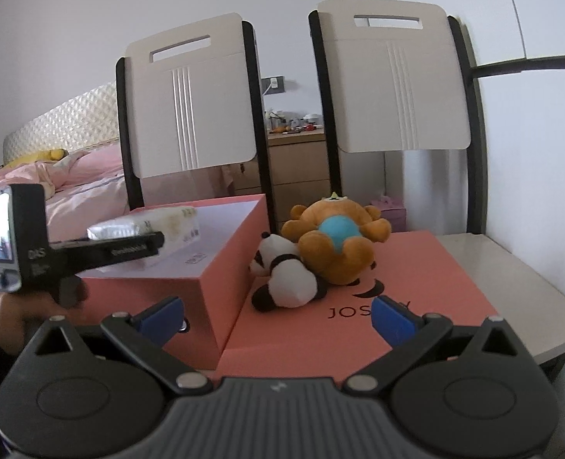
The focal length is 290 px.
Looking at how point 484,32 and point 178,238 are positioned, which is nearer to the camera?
point 178,238

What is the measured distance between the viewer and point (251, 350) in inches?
10.56

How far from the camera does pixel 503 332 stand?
0.065 metres

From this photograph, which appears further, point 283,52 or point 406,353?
point 283,52

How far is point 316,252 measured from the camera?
1.103 ft

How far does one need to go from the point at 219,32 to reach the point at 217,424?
65.6 cm

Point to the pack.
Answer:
(149,227)

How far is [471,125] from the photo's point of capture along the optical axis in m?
0.483

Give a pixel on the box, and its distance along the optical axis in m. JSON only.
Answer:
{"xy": [207, 274], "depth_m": 0.262}

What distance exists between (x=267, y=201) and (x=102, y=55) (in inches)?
62.37

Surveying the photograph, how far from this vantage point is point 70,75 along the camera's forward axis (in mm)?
1276

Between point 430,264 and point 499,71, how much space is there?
40.7cm

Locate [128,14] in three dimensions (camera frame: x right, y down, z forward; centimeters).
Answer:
(-90.5, -127.4, 116.1)

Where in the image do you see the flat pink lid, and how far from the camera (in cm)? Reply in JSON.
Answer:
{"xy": [420, 289], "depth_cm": 32.7}

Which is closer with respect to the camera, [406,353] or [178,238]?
[406,353]

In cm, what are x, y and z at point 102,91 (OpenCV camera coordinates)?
(-99.9, -77.3, 124.0)

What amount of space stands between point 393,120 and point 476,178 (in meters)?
0.222

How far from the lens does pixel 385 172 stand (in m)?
1.437

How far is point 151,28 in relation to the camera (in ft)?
3.932

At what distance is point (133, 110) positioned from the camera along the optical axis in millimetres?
559
